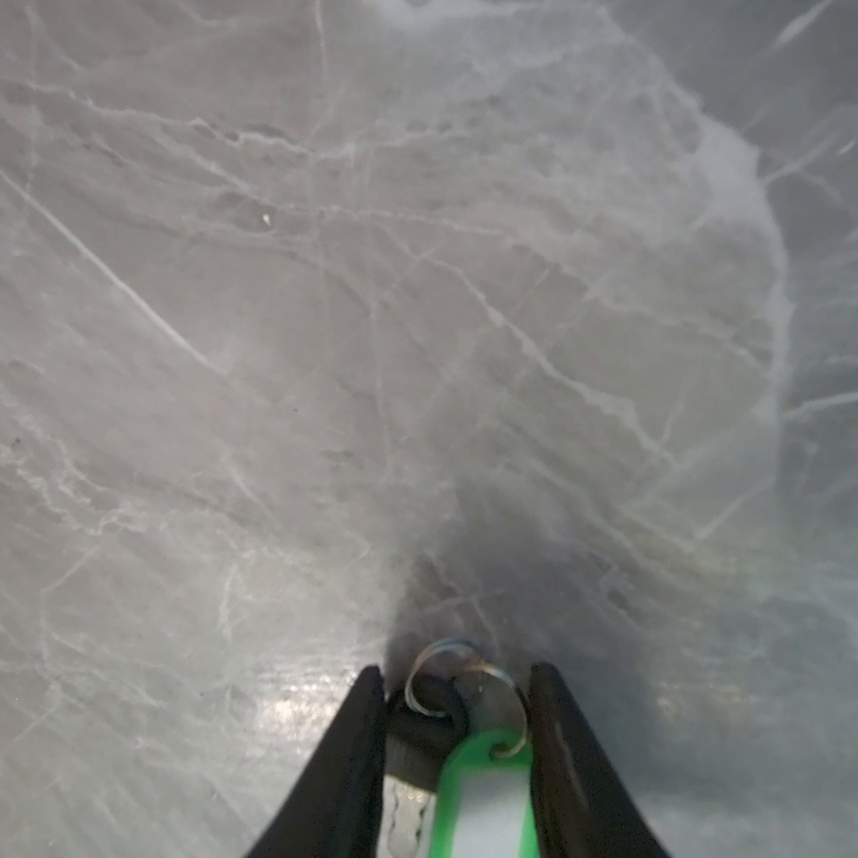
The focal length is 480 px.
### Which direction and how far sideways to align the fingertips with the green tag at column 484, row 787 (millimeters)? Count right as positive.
6

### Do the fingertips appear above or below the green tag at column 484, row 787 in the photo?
above

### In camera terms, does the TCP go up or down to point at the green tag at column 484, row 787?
down

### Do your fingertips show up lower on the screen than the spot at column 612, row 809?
no

